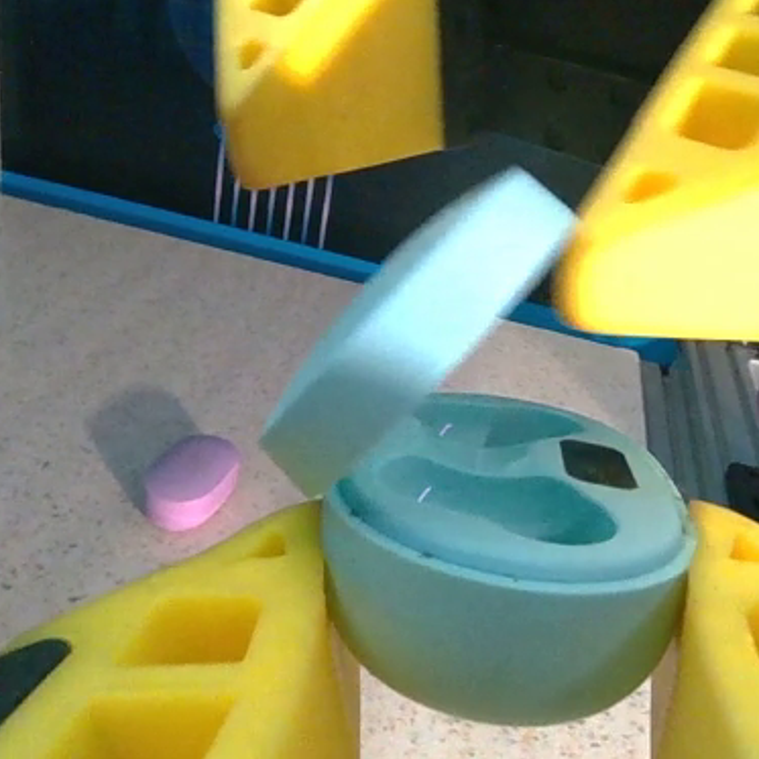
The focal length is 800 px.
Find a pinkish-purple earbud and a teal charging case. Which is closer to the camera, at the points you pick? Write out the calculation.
Pinkish-purple earbud: at (192, 481), depth ~ 41.9 cm
Teal charging case: at (505, 587), depth ~ 6.4 cm
Comparison: 6.4 < 41.9
Closer to the camera: teal charging case
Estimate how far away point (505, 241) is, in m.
0.070
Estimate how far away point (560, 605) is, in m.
0.064
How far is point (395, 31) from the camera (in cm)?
14.8
